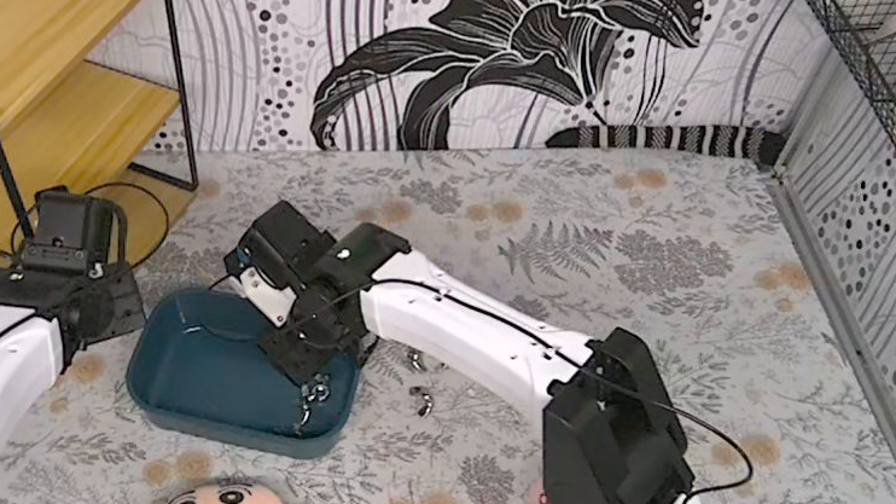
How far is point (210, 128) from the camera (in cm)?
124.4
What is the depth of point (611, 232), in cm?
114.9
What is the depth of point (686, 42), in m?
1.138
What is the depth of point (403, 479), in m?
0.935
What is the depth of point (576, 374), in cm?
59.8
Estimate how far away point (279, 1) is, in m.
1.093
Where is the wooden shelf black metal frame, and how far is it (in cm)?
(11, 76), 82.7 cm
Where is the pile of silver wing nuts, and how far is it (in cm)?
(314, 393), 98.7 cm
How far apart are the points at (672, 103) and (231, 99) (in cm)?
60.6
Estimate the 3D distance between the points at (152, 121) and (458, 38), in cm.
40.1
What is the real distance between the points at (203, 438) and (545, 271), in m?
0.473
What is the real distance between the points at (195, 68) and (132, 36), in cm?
8.9
